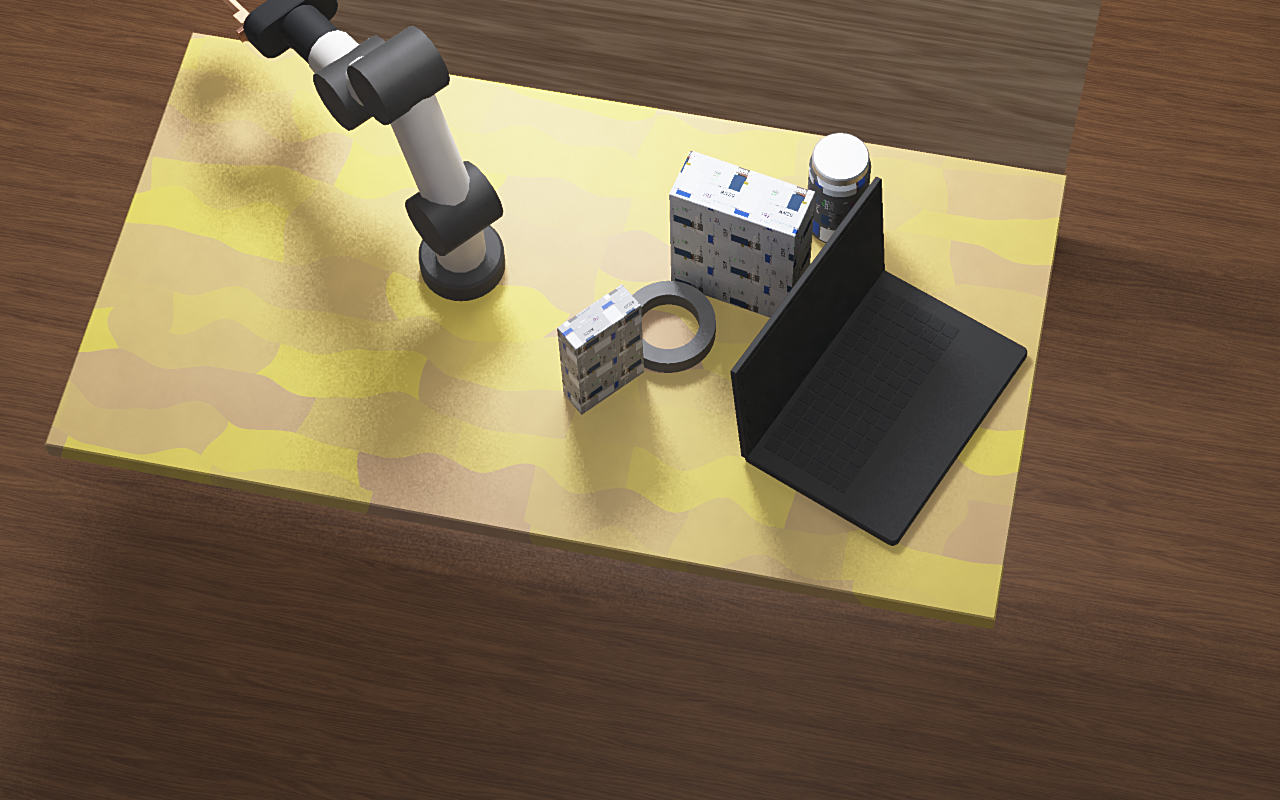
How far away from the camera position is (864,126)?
3895 millimetres

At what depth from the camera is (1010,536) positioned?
3.833m

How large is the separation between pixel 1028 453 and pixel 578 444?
1.001 metres

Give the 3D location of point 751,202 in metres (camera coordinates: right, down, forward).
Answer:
(0.129, -0.228, 3.048)

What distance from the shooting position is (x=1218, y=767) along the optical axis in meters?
3.658

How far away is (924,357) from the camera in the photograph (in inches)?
124.54

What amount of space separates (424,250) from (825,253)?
20.41 inches

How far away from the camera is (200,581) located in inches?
150.67

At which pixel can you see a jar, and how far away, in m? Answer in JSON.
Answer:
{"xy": [837, 180], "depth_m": 3.128}

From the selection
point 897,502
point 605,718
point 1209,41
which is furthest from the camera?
point 1209,41

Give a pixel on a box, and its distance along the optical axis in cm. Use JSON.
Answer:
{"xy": [738, 233], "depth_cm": 306.8}

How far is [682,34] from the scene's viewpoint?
3.790 metres

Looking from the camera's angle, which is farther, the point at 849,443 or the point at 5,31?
the point at 5,31

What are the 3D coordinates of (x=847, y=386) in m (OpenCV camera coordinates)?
(0.247, -0.016, 3.146)

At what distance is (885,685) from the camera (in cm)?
372.7

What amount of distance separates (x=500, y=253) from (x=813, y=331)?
0.404 meters

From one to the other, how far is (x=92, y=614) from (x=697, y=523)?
3.726 ft

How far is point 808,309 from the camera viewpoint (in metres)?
3.050

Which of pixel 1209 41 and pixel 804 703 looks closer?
pixel 804 703
